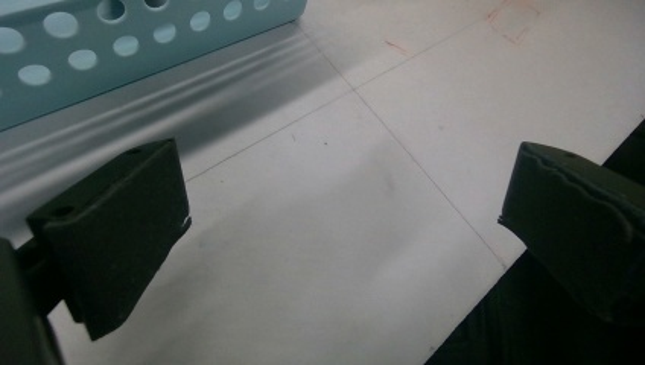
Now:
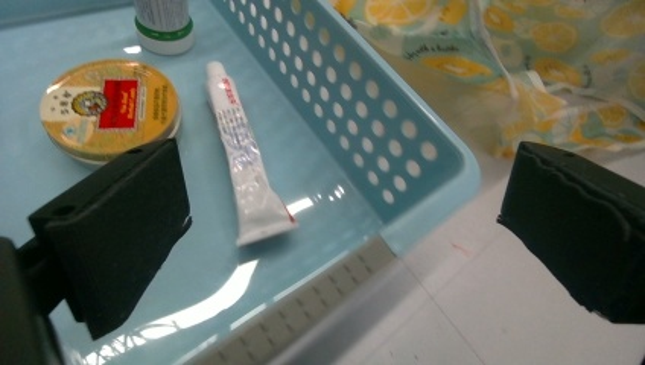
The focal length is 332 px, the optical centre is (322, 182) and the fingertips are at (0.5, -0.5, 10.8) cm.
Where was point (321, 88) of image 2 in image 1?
out of view
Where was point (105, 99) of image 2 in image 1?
out of view
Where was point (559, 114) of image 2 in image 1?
out of view
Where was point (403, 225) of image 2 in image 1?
out of view
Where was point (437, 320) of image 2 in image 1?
[358, 110]
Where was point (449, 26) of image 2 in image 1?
out of view
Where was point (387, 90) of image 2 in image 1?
out of view
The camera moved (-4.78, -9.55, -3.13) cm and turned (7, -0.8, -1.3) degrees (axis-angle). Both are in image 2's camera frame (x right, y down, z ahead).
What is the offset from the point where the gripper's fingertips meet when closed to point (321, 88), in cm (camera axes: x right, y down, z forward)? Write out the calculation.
Same point in image 1: out of view, so can't triangulate
Depth by eye ≈ 20.9 cm
Right of the camera = (x - centre x) · depth / focal length = (321 - 322) · 20.9 / 332 = -0.1 cm
Down from the camera = (y - centre y) · depth / focal length = (88 - 182) · 20.9 / 332 = -5.9 cm
Offset = (right, down, depth) - fingertips = (-0.1, -5.9, 20.9) - (0.5, -0.5, 10.8) = (-0.6, -5.4, 10.1) cm
Between the fingers? no
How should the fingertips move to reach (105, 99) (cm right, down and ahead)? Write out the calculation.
Same point in image 1: out of view, so can't triangulate
Depth by eye ≈ 18.8 cm
Right of the camera ≈ -12.4 cm
Down from the camera ≈ -4.8 cm
Offset = (right, down, depth) - fingertips = (-12.4, -4.8, 18.8) - (0.5, -0.5, 10.8) = (-12.9, -4.3, 8.0) cm
Between the fingers? no
